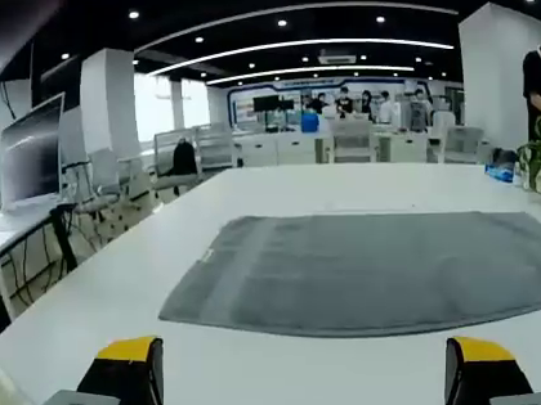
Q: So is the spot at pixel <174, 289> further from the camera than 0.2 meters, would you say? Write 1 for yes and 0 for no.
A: 1
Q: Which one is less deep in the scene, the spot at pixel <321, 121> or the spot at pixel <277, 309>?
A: It looks like the spot at pixel <277, 309> is nearer.
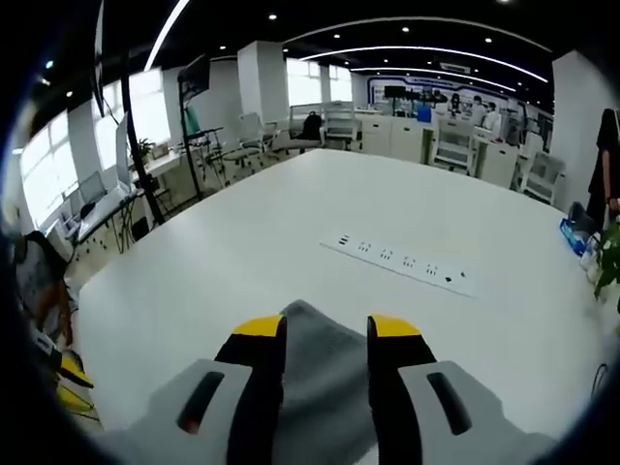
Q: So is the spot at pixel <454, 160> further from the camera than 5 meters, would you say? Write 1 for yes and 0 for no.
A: 0
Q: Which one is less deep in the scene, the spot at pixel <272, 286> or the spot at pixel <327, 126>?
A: It looks like the spot at pixel <272, 286> is nearer.
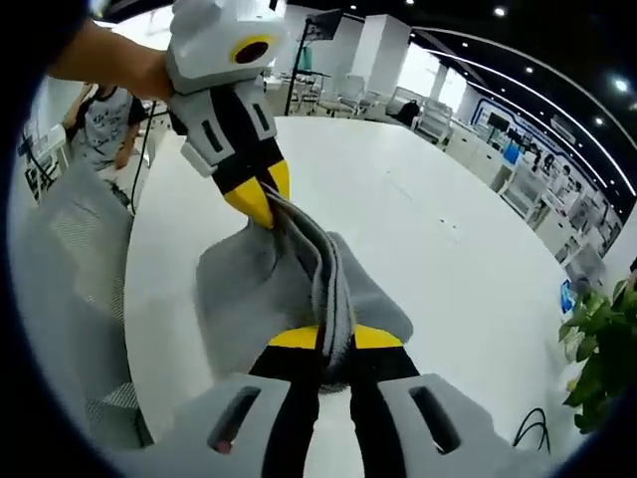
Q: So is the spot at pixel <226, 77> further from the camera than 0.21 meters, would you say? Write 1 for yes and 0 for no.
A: 0
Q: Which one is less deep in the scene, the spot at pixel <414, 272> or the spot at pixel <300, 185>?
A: It looks like the spot at pixel <414, 272> is nearer.
